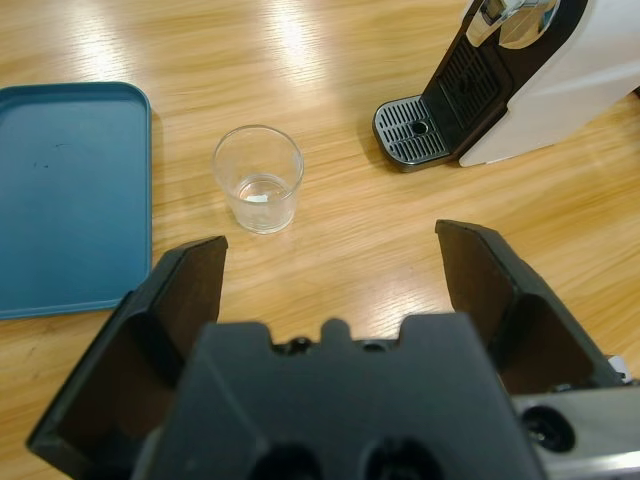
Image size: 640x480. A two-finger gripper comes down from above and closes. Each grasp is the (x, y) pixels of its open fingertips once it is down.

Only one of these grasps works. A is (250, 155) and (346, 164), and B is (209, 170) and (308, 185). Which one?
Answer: B

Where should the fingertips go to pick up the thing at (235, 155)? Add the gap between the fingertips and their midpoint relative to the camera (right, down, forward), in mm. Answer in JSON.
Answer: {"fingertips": [[205, 173], [308, 170]], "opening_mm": 90, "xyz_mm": [-61, -78, 266]}

